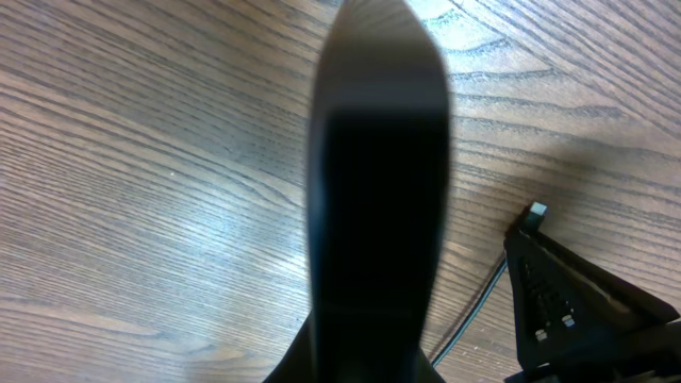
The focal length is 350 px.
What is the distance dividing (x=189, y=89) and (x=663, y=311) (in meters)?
0.26

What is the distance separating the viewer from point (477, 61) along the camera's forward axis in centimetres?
17.8

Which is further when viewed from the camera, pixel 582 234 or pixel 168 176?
pixel 582 234

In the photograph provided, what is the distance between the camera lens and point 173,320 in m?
0.26

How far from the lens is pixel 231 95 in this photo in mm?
181

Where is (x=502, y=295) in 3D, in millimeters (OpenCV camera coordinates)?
(122, 78, 261)

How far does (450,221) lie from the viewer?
226 mm

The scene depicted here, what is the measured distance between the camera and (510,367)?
307 millimetres

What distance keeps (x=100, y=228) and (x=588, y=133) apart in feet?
0.99

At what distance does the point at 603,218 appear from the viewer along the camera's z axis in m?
0.23

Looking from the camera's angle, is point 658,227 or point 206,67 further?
point 658,227

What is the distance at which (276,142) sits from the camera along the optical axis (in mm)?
194

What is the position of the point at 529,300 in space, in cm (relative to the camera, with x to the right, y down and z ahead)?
(11.4, 6.6, 20.8)

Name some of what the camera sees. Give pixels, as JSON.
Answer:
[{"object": "phone", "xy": [378, 181]}]

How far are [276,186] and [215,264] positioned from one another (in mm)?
75

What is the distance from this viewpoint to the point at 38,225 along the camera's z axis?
0.701 feet

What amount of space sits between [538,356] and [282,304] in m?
0.17

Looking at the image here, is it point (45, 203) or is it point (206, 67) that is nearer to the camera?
point (206, 67)
